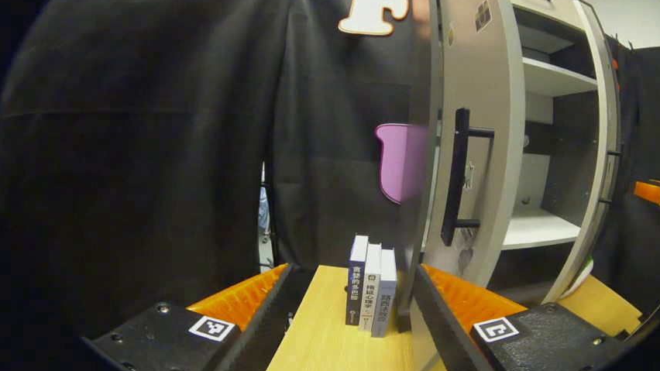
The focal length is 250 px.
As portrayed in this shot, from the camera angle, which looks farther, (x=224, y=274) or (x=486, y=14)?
(x=224, y=274)

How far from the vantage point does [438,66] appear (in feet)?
1.142

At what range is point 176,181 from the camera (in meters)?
0.427

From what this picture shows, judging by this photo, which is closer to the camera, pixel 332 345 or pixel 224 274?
pixel 332 345

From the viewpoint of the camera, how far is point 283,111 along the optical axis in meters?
0.717

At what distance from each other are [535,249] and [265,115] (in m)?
0.986

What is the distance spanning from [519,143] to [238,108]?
57.5 cm

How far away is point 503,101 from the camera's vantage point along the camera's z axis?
0.522ft

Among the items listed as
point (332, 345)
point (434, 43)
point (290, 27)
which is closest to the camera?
point (434, 43)

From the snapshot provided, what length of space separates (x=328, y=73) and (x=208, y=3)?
0.451m

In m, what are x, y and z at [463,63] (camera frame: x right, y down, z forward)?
(0.175, -0.181, 0.255)

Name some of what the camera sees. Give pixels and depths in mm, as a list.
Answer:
- cabinet [551,134]: 545 mm

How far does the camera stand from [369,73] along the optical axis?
68.2 cm

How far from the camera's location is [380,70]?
67.3 centimetres

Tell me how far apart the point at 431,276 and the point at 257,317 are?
0.099 m

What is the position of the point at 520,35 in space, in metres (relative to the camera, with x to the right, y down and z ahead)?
(0.532, -0.472, 0.413)

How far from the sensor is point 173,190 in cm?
42.3

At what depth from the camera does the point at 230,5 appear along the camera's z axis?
0.400 meters
